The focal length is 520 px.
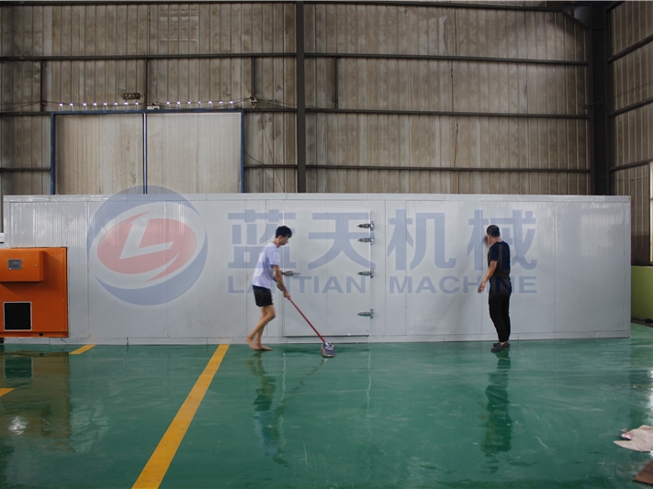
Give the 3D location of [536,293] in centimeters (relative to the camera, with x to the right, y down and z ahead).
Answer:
(359, 83, 893)

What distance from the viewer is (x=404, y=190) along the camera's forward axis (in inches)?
573

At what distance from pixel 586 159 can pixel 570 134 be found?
0.84 m

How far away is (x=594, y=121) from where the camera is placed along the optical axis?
1475 cm

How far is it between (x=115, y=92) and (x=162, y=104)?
4.32 feet

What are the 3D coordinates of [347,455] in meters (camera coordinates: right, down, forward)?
(0.16, 1.62, 3.96)

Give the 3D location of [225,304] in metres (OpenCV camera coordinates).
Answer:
(-1.66, 0.98, 8.42)

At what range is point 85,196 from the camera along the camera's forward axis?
8341 mm

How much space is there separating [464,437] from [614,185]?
12576mm

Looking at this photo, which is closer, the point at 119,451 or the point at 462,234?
the point at 119,451

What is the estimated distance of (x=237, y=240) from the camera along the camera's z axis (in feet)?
27.7

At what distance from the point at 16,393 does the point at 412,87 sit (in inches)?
482

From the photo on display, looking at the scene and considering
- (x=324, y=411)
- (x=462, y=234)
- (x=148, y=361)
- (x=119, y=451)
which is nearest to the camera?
(x=119, y=451)

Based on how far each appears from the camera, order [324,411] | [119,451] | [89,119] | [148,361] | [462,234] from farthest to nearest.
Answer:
[89,119] > [462,234] > [148,361] > [324,411] > [119,451]

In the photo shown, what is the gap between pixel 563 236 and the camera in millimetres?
9007

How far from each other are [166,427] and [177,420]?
0.17m

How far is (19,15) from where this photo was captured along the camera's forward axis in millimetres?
13914

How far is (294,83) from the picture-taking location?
1419 centimetres

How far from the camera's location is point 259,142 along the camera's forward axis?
14.2 m

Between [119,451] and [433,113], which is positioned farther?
[433,113]

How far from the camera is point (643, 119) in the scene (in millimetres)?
13265

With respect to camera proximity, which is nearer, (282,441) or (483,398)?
(282,441)

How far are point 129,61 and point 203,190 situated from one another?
4082 millimetres
